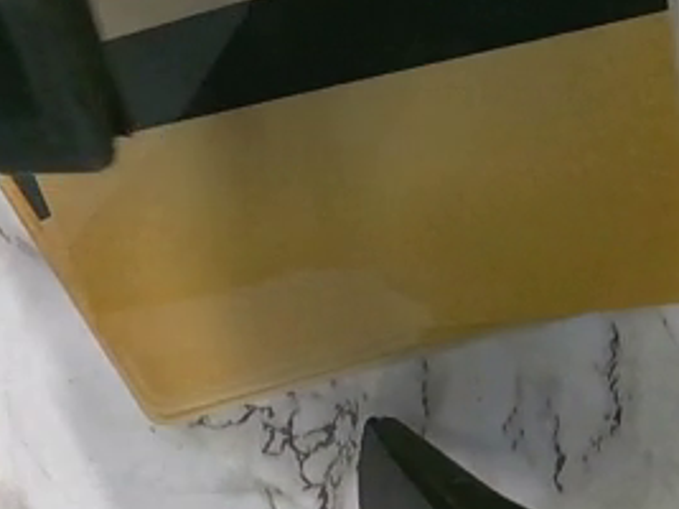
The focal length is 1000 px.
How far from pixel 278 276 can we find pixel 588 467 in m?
0.053

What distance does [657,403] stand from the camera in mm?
141

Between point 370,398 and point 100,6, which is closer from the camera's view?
point 100,6

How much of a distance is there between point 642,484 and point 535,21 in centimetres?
7.0

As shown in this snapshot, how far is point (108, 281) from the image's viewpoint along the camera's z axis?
5.85 inches

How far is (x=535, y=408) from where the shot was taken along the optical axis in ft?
0.481

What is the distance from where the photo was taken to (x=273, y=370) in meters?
0.150

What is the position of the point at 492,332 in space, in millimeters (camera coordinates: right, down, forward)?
(20, 11, 140)

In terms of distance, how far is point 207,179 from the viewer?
13.6 cm

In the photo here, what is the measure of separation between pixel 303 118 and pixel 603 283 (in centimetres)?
4.3

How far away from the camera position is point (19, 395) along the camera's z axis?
0.573 ft

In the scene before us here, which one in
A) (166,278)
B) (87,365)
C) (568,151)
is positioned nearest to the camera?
(568,151)

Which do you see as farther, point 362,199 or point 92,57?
point 362,199

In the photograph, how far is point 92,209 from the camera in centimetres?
14.3

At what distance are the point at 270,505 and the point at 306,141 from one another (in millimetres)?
71

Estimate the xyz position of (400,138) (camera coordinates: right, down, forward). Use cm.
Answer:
(0.7, -1.4, 12.6)

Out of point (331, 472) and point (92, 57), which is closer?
point (92, 57)

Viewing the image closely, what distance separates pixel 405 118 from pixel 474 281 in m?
0.024

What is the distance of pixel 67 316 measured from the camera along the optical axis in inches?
6.40

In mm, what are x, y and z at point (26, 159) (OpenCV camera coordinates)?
(-27, -8, 83)

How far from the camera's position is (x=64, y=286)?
156mm

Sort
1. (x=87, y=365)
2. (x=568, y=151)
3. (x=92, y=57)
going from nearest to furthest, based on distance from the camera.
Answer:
(x=92, y=57), (x=568, y=151), (x=87, y=365)

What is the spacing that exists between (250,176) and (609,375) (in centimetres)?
5.6
